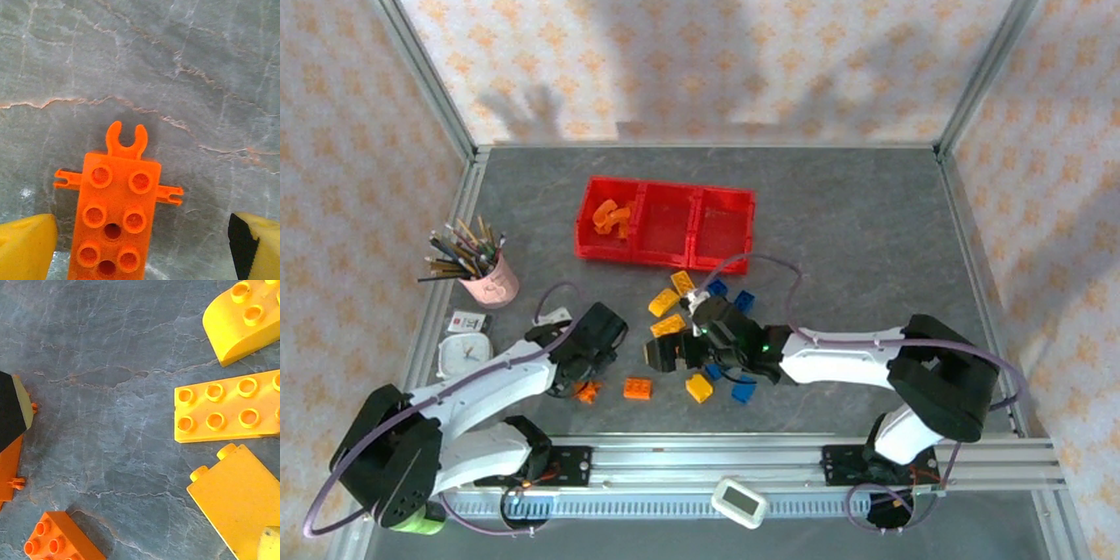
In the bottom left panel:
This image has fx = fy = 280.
The yellow plate at (x=241, y=404) is positioned to the gripper's right.
To land the fingertips on the orange block at (x=61, y=555), translate the gripper 34 mm left, 70 mm down and 55 mm forward.
Viewed through the wrist-mounted camera, the yellow plate at (x=241, y=404) is displaced vertically from the gripper's boresight by 24 mm up.
